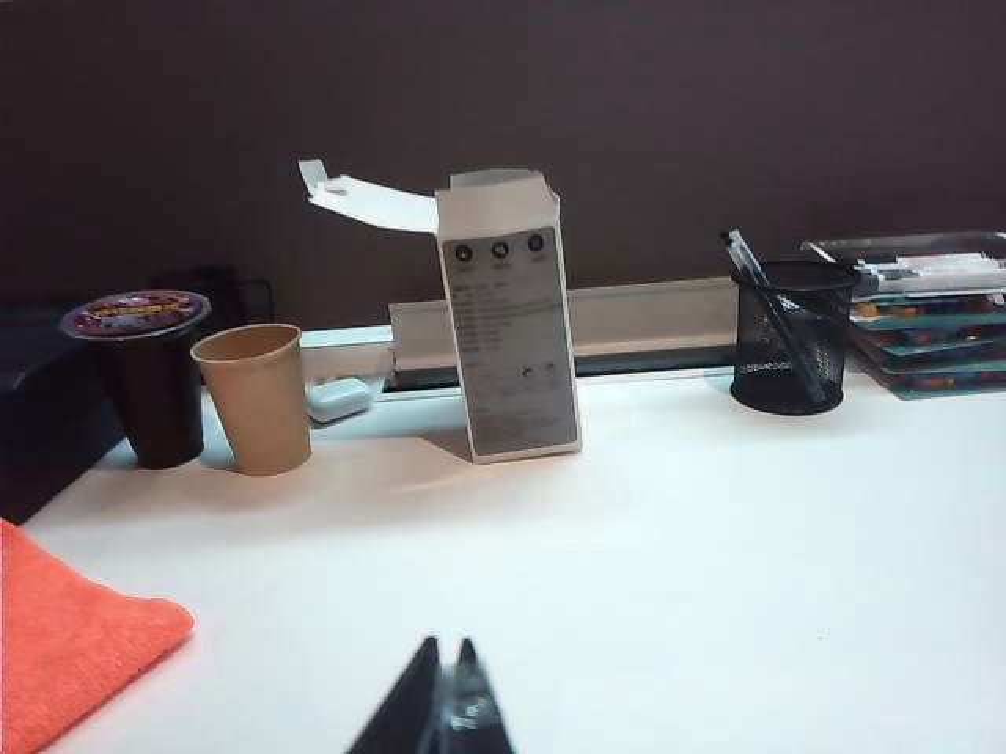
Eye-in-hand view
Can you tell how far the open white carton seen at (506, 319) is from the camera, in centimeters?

46.7 cm

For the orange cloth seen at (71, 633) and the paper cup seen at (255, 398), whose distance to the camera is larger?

the paper cup

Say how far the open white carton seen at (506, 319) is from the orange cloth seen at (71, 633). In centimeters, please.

29.4 cm

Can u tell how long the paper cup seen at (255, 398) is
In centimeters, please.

11.2 cm

